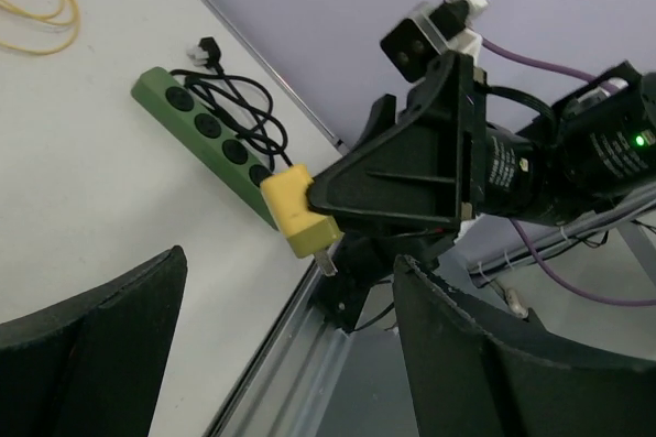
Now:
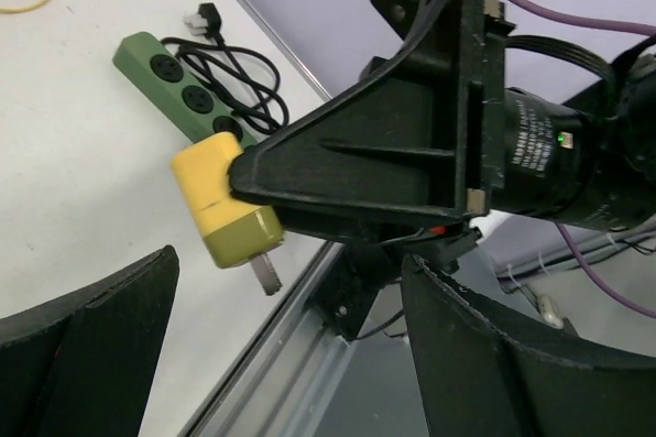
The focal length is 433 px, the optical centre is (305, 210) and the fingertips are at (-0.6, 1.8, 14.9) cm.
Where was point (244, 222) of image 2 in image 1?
[317, 226]
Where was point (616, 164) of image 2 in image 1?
[558, 176]
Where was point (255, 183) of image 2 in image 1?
[326, 201]
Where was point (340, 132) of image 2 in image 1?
[379, 165]
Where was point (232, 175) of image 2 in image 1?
[310, 195]
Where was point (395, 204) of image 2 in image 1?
[416, 214]
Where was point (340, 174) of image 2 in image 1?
[379, 194]
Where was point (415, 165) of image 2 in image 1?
[426, 187]
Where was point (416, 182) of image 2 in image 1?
[427, 198]
